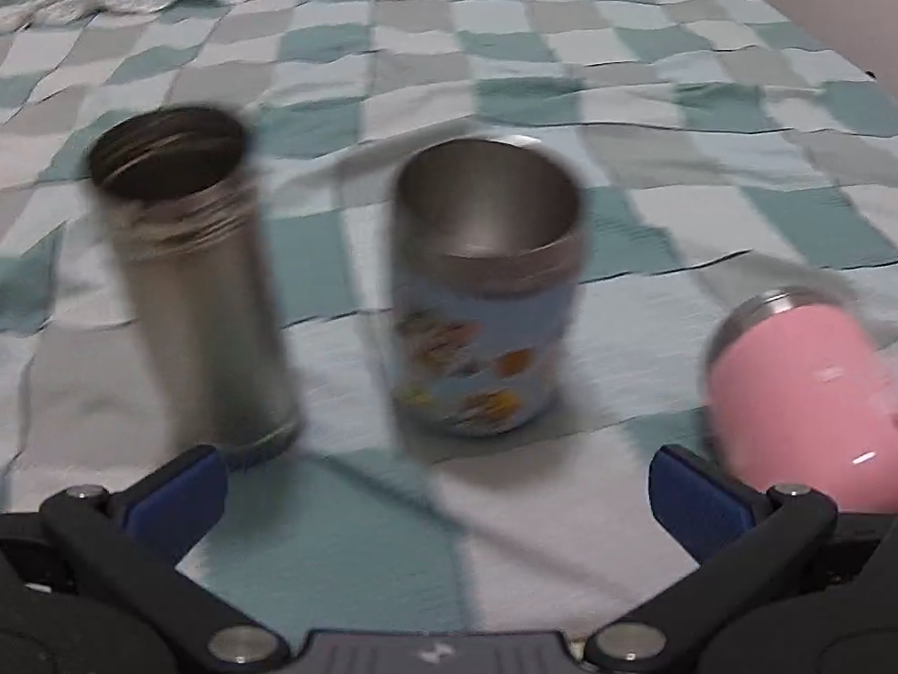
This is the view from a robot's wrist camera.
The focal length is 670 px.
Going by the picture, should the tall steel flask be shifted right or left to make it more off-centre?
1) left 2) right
1
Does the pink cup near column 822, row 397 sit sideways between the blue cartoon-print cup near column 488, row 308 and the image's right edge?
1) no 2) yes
2
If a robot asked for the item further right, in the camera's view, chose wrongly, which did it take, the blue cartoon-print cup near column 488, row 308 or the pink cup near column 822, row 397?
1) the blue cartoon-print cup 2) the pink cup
1
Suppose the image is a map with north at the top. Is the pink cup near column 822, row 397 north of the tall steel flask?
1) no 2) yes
1
